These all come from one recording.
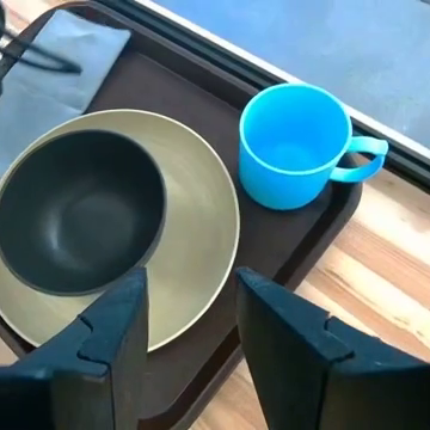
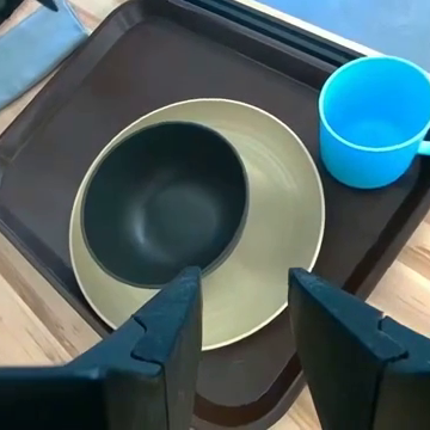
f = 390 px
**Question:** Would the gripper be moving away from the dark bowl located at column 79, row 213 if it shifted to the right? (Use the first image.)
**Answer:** Yes.

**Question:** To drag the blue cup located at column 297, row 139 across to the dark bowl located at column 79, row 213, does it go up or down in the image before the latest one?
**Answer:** down

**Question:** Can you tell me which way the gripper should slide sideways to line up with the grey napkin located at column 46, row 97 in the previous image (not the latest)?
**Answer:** left

